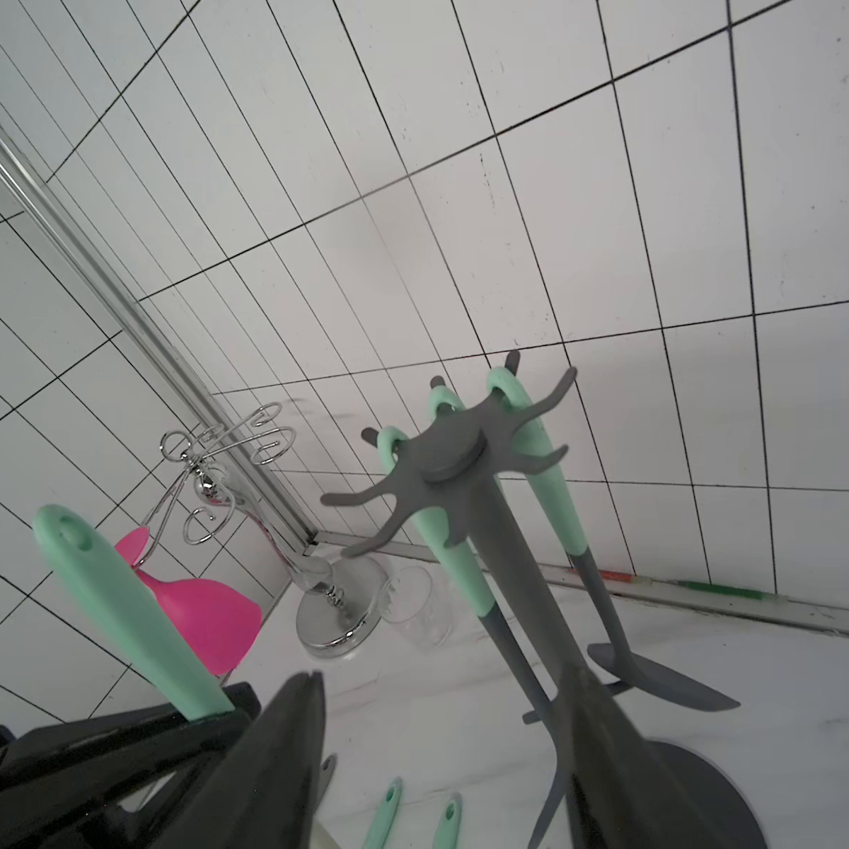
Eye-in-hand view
1. So how long's the mint-green handle at x=99, y=579, in millimeters? Tell me briefly.
95 millimeters.
2. What's the depth to the mint-green handle at x=99, y=579, in millimeters? Tell me briefly.
161 millimeters or so.
